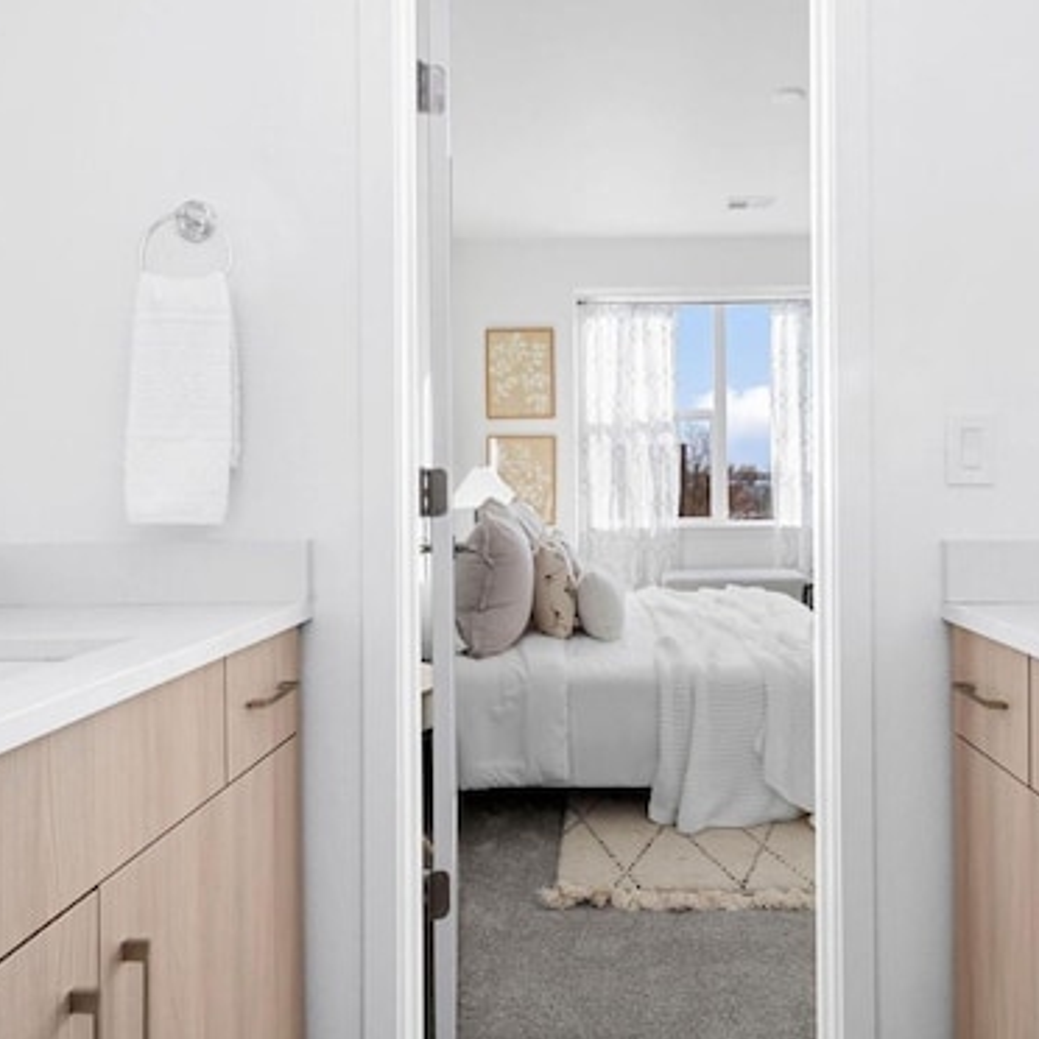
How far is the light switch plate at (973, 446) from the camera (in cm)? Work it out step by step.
Endpoints: (970, 414), (970, 487)
True span ≈ 11.9 cm
Span in pixels = 487 - 414 = 73 px
Focal length ≈ 1080 px
Distance = focal length * true span / span in pixels = 1080 * 11.9 / 73 = 176.1 cm
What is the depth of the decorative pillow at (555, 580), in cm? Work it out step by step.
Endpoints: (555, 535), (555, 638)
True span ≈ 35.2 cm
Span in pixels = 638 - 535 = 103 px
Distance = focal length * true span / span in pixels = 1080 * 35.2 / 103 = 369.1 cm
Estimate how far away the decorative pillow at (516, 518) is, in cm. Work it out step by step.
Endpoints: (479, 505), (549, 537)
True span ≈ 27.6 cm
Span in pixels = sqrt((549 - 479)^2 + (537 - 505)^2) = 77 px
Distance = focal length * true span / span in pixels = 1080 * 27.6 / 77 = 387.1 cm
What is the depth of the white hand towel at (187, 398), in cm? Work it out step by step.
Endpoints: (181, 274), (179, 526)
True span ≈ 39.1 cm
Span in pixels = sqrt((181 - 179)^2 + (526 - 274)^2) = 252 px
Distance = focal length * true span / span in pixels = 1080 * 39.1 / 252 = 167.6 cm
